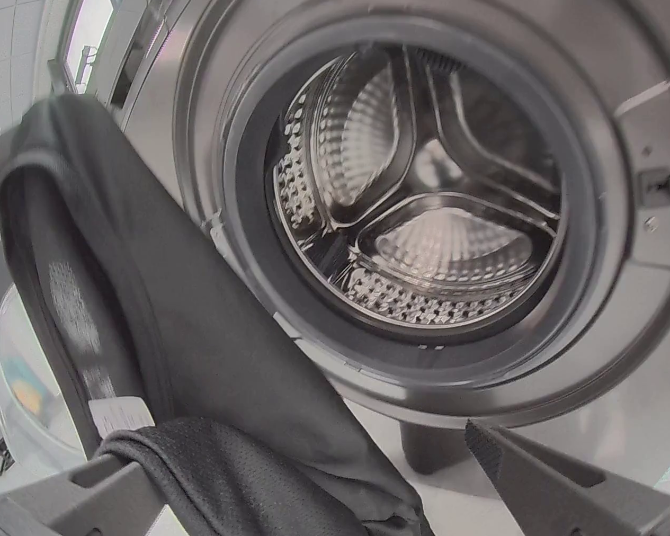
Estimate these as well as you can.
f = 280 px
Prompt: Find the depth of the spot at pixel 390,55.
Response: 39.2 cm

Prompt: The spot at pixel 453,96: less than 90 cm from camera? Return a boolean.
Response: True

Prompt: Depth reading at the spot at pixel 174,87?
Response: 22.4 cm

Prompt: How far apart are the spot at pixel 554,257 and the spot at pixel 303,288 in real space, point to point?
Response: 28.3 cm

Prompt: Checking: how far is the spot at pixel 303,288 from my camera right now?
Response: 35.8 cm

Prompt: Pick the farther one: the spot at pixel 554,257 or the spot at pixel 496,69.
Response: The spot at pixel 554,257

Prompt: I want to know how far the spot at pixel 470,357 is from the camera.
Response: 24.2 cm

